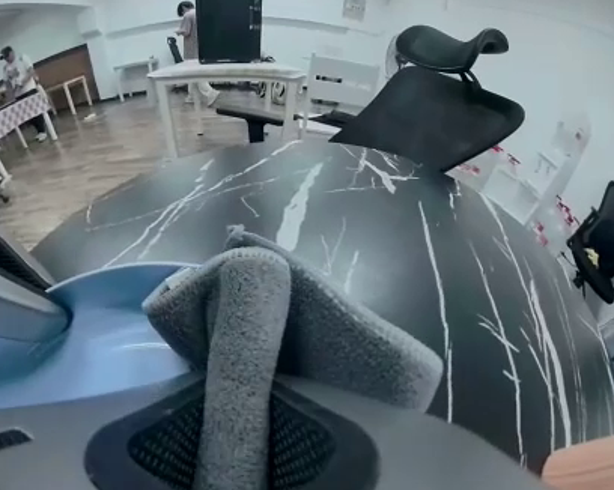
Is the distance from the camera to the plate located at column 88, row 329 smaller than the distance from the camera to the cloth located at column 261, row 329? Format: JSON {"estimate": false}
What's the range from the camera to point column 166, row 224, in centimeters? Format: JSON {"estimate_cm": 18.0}
What's the depth of point column 304, row 436 in this frame, in centimeters? Format: JSON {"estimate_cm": 5.1}
